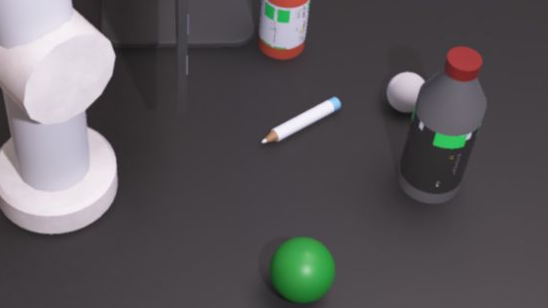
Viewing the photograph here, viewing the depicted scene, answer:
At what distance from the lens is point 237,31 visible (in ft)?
3.536

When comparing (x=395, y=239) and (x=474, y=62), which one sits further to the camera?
(x=395, y=239)

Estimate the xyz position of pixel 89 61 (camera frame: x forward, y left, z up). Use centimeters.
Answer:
(77.5, 14.7, 7.4)

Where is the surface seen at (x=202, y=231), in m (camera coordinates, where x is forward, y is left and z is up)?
(0.912, 0.066, -0.072)

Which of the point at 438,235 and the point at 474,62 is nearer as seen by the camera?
the point at 474,62

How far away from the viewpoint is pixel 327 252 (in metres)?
0.850

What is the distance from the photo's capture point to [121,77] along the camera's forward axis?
103.3cm

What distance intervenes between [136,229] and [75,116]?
0.135 m

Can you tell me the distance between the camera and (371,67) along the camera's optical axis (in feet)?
3.514

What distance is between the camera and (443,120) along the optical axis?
34.17 inches

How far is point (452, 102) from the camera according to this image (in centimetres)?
86.1

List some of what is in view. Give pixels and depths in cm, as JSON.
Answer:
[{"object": "ball", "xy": [404, 91], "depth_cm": 100.1}, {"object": "bottle", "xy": [285, 5], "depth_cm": 101.1}]

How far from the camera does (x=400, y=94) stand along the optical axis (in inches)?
39.46

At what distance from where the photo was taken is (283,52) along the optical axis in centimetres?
106.2

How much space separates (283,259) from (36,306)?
218 mm

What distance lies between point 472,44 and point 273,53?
22.7 centimetres

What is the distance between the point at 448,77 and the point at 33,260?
402 millimetres
